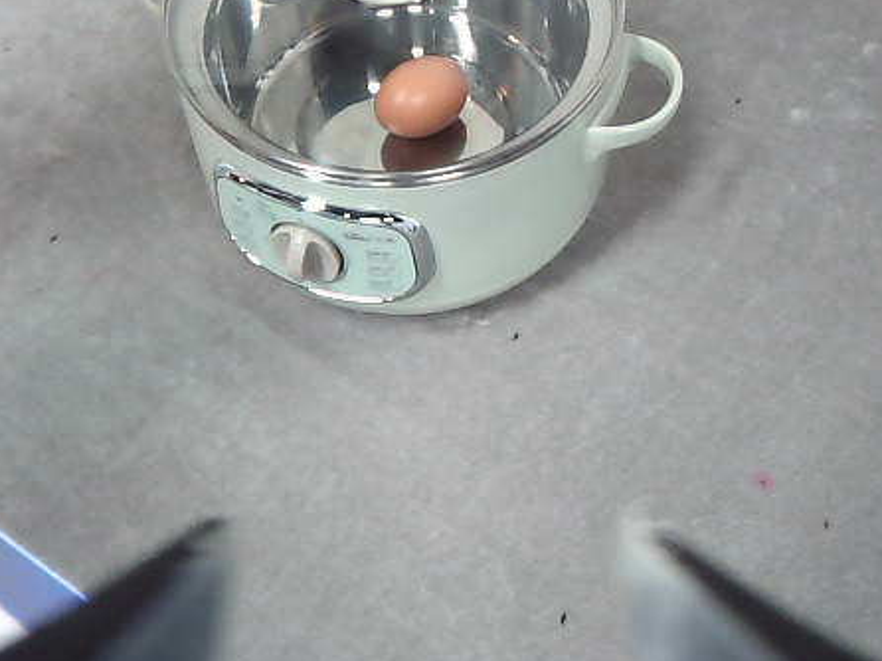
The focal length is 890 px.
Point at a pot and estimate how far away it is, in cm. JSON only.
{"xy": [447, 232], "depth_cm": 44.5}
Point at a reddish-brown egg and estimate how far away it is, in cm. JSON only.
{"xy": [422, 95], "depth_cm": 50.8}
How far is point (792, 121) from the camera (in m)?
0.592
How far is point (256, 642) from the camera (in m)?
0.450
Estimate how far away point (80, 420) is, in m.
0.507
